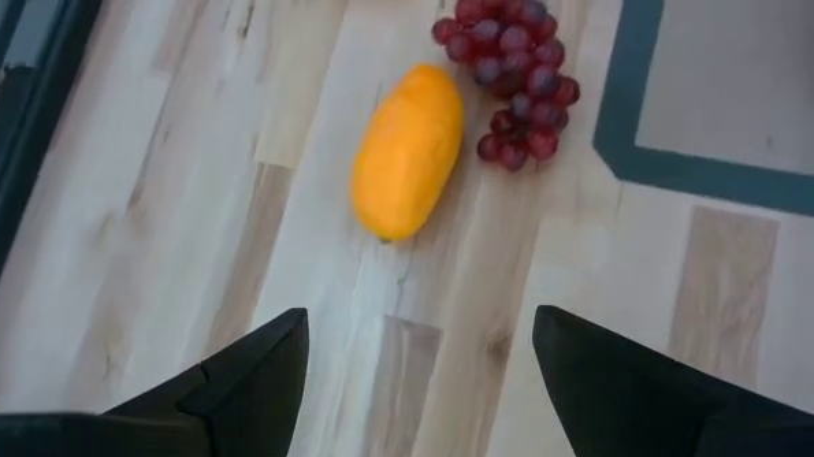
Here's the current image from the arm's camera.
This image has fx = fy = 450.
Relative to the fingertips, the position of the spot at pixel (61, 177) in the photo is higher.
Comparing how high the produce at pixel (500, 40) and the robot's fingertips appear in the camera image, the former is higher.
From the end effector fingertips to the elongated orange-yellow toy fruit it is 7.0 in.
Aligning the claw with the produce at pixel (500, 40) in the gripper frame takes 2.5 in right and 3.3 in up.
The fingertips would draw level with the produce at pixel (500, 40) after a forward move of 8.1 in.
